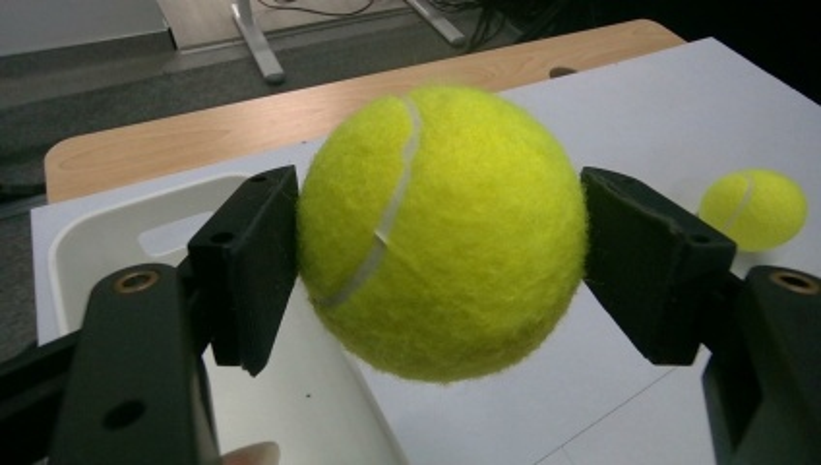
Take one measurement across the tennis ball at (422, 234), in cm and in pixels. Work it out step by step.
Real span ≈ 6.6 cm
Edge pixels: (299, 234), (585, 234)
Span in pixels = 585 − 299 = 286 px
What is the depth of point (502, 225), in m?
0.080
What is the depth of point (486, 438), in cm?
24.5
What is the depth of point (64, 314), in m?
0.167
